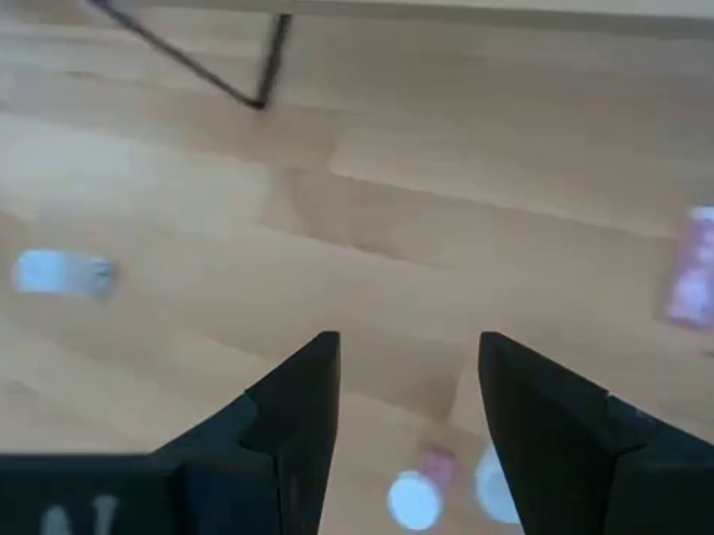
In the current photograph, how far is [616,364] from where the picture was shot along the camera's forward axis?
0.26m

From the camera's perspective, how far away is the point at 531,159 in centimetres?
29.0

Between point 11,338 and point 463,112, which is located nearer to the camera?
point 463,112

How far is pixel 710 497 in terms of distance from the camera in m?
0.04

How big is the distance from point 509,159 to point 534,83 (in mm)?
50

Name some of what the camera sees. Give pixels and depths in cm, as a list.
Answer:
- pink bottle (702, 268): 25.2 cm

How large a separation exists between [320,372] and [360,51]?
1.026 ft

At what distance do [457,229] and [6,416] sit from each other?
1.445ft

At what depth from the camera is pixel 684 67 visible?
0.26m

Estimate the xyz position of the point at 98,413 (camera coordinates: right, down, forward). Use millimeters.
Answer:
(-215, 122, 404)

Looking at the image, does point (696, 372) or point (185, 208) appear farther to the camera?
point (185, 208)

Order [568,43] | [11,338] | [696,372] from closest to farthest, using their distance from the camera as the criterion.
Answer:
[696,372] < [568,43] < [11,338]

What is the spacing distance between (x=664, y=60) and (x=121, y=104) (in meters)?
0.42

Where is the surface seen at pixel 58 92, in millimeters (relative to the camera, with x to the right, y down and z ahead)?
(-282, -166, 457)

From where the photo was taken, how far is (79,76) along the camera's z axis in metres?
0.45

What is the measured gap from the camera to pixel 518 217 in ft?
0.95

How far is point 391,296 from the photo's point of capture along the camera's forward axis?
1.040 ft

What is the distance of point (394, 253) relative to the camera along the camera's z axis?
0.32 m
